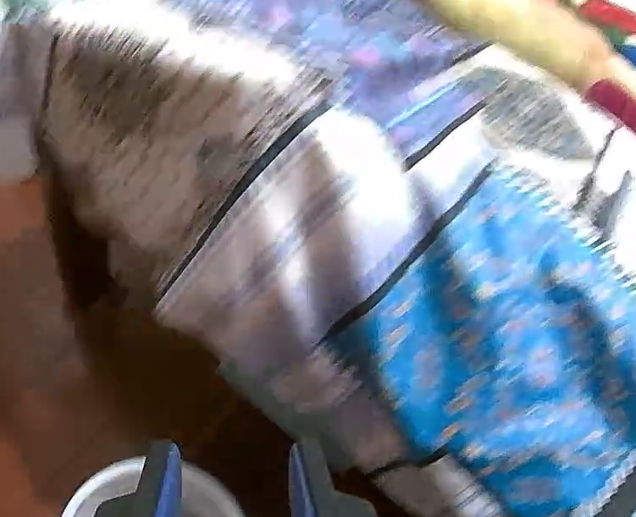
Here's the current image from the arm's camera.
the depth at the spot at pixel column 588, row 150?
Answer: ~0.481 m.
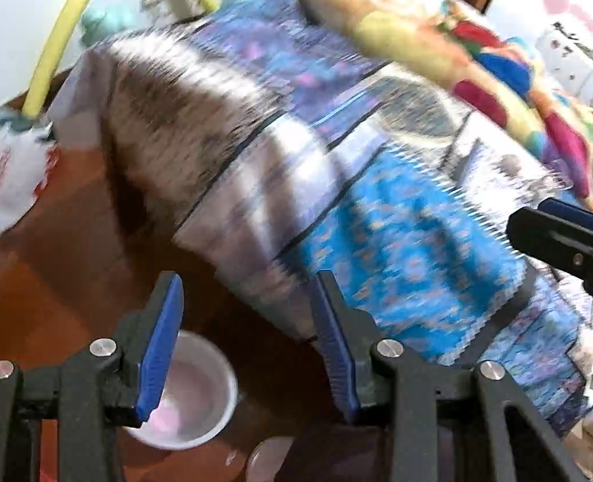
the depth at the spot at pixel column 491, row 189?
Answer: ~0.458 m.
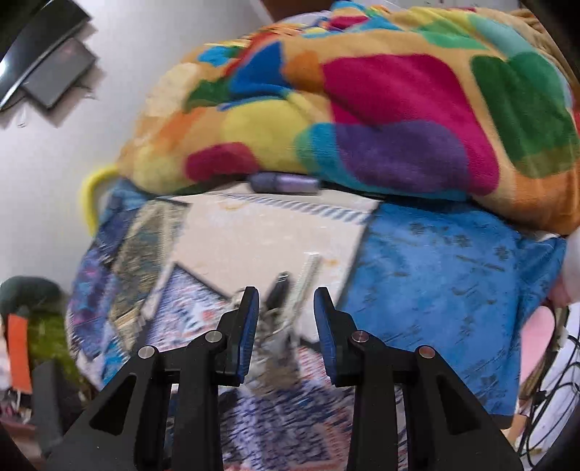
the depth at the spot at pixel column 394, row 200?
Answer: ~0.189 m.
